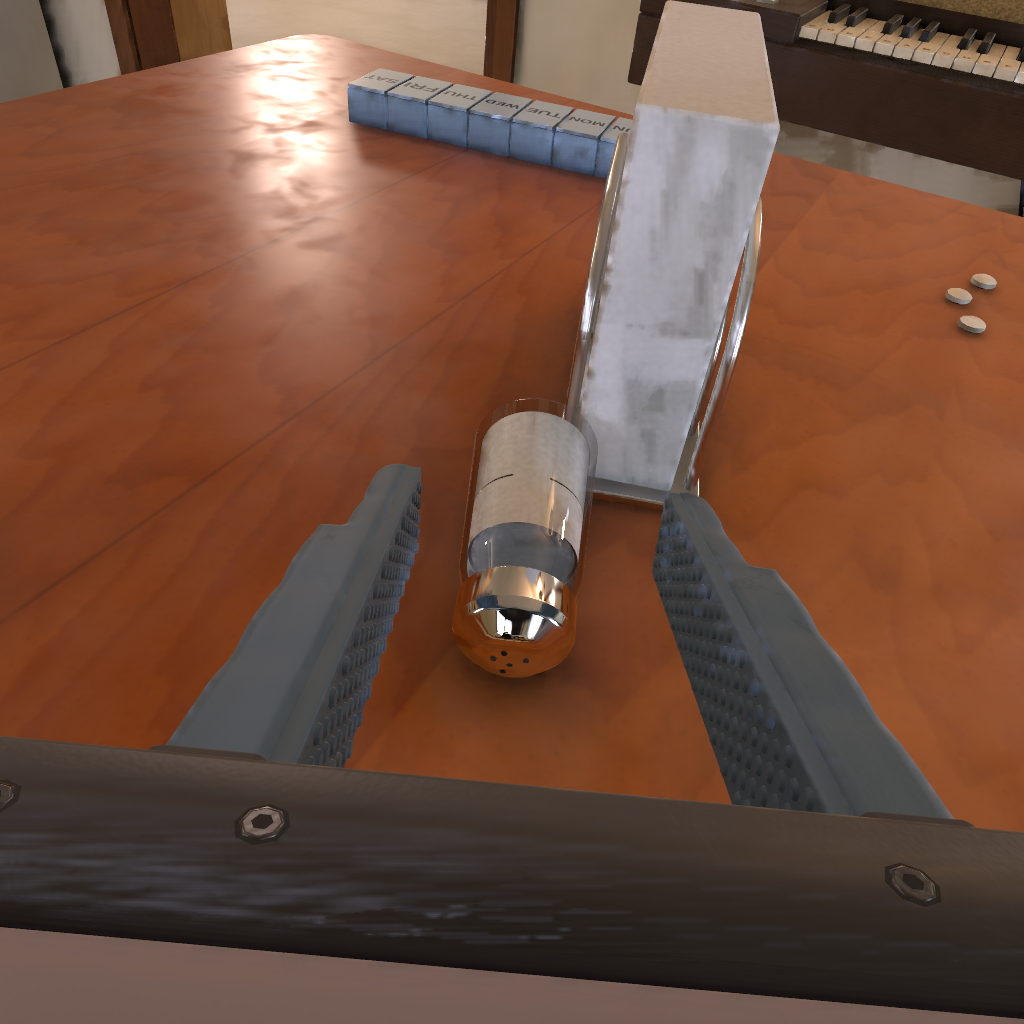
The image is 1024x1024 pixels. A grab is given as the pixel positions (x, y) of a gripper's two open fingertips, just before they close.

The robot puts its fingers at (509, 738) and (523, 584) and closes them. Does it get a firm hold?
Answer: Yes

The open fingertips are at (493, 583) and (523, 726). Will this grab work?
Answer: Yes

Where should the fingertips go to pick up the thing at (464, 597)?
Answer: [[372, 619], [652, 658]]

